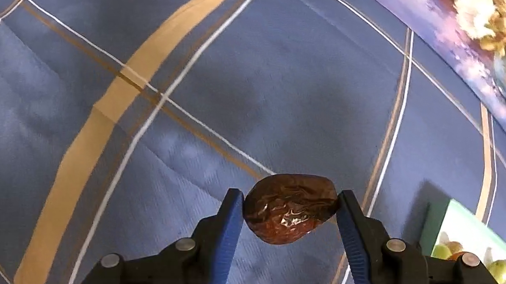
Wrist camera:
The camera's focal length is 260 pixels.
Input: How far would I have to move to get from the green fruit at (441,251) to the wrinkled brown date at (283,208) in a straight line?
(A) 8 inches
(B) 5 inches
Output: A
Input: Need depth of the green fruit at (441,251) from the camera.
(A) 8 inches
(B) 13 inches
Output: A
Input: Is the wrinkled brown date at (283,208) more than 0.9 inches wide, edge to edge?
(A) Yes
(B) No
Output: A
